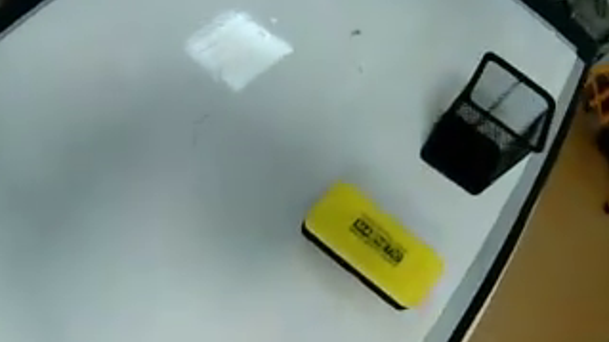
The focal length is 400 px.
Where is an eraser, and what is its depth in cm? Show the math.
Position in the image: (371, 247)
Endpoints: (318, 201), (430, 292)
Span in the image = sqrt((430 - 318)^2 + (292 - 201)^2) = 144 px
Physical span ≈ 11.2 cm
Depth = focal length * physical span / span in the image = 400 * 11.2 / 144 = 31.1 cm
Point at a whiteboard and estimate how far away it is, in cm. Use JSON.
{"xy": [113, 174], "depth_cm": 29.6}
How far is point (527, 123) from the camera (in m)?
0.343
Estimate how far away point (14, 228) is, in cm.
25.5
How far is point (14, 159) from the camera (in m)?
0.272
